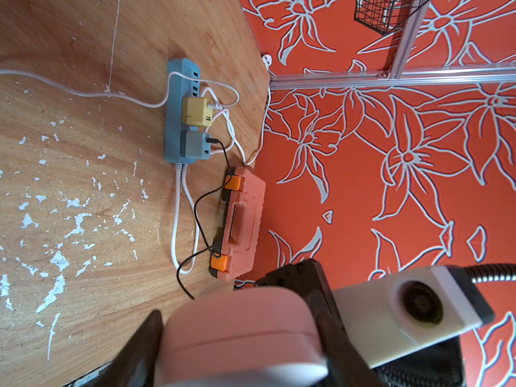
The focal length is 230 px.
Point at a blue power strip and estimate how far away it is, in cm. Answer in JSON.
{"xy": [184, 88], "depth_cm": 37.5}
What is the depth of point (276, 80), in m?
0.884
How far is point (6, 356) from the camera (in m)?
0.230
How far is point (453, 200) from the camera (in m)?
0.631
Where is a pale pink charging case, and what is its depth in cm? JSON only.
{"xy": [241, 351], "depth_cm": 6.7}
